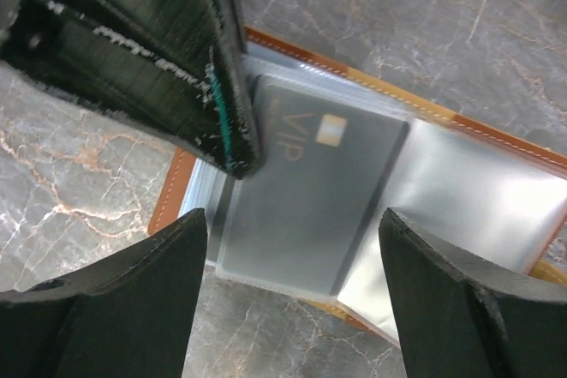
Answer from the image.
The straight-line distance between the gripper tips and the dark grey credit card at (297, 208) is 4 mm.
